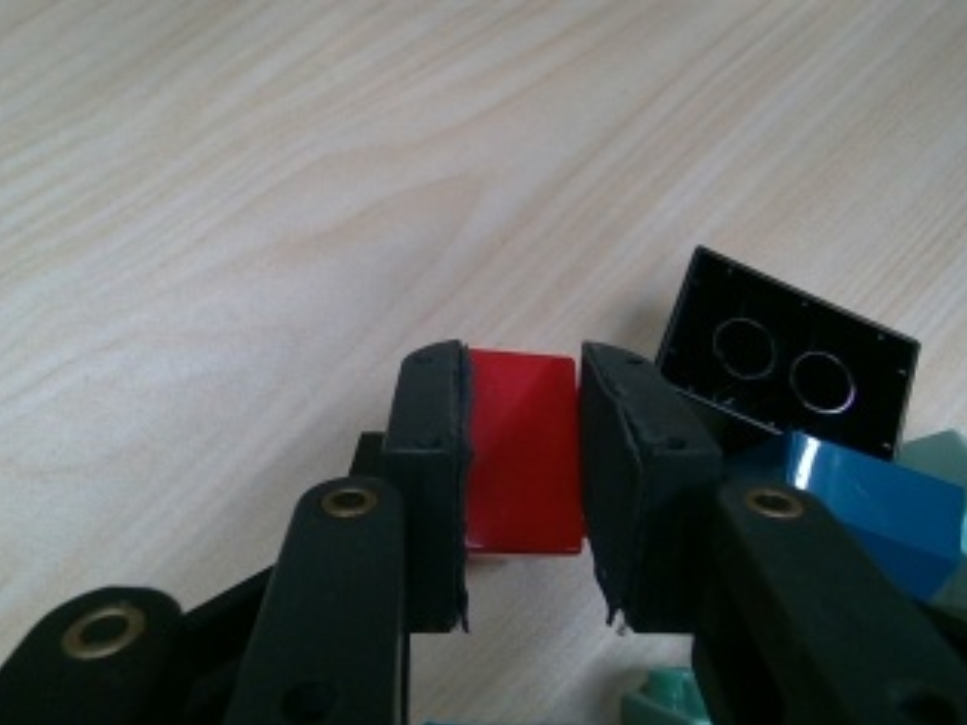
point-to-point distance the black brick at pixel (784, 356)–the red toy brick at pixel (521, 451): 60 mm
the black brick at pixel (784, 356) maximum length: 48 mm
the blue brick at pixel (873, 497) depth (from camera): 110 mm
closest between the black brick at pixel (784, 356) and the red toy brick at pixel (521, 451): The red toy brick
